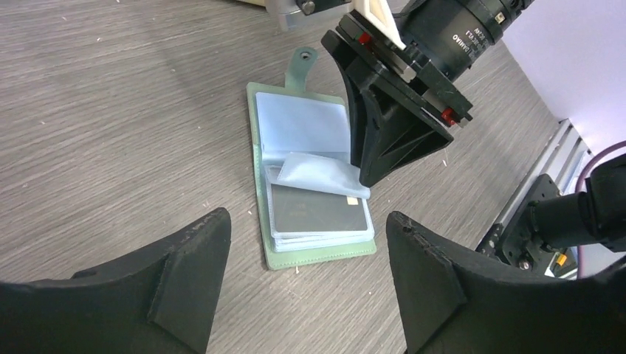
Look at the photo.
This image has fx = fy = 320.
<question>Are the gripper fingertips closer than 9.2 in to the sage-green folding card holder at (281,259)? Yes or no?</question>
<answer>Yes.</answer>
